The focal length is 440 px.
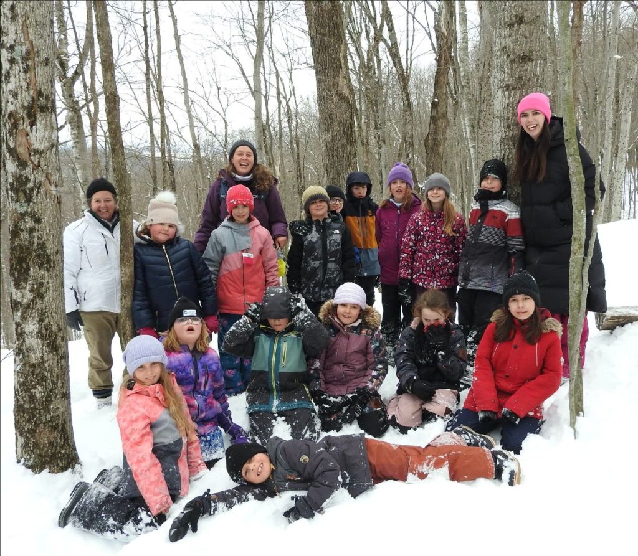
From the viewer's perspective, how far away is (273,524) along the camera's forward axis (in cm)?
255

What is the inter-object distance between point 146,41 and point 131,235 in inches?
248

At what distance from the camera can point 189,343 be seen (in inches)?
142

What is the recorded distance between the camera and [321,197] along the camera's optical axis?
4520 mm

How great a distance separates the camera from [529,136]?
11.9ft

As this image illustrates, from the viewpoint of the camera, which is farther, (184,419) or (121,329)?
(121,329)

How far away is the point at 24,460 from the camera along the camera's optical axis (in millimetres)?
3553

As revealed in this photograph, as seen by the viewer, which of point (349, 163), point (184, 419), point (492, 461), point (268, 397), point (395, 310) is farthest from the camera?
point (349, 163)

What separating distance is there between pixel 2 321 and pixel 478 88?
22.3 meters

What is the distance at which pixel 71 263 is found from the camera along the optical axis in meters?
4.28

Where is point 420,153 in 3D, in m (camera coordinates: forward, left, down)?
(25.02, -5.77, -7.10)

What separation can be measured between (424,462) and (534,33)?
376cm

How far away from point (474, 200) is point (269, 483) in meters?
3.00

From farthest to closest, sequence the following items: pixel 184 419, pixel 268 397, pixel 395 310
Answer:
pixel 395 310 > pixel 268 397 > pixel 184 419

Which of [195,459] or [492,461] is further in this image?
[195,459]

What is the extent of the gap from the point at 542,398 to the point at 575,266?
984 mm

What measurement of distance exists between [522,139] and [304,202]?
2.13m

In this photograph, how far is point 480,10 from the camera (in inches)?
372

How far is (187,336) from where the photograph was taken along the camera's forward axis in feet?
11.7

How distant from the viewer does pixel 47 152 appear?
3404 mm

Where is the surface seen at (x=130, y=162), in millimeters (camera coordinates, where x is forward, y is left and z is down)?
(14461, 6204, -3815)

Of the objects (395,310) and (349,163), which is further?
(349,163)

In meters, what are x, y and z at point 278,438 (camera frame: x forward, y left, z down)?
(2.95, 0.27, 1.08)
